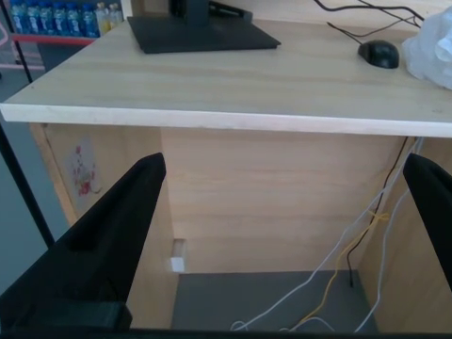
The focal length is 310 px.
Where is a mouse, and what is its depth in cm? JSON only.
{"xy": [379, 51], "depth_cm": 49.4}
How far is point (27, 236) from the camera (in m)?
1.208
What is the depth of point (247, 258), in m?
1.197
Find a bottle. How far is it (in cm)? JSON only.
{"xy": [91, 29], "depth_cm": 149.0}
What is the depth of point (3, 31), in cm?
157.7
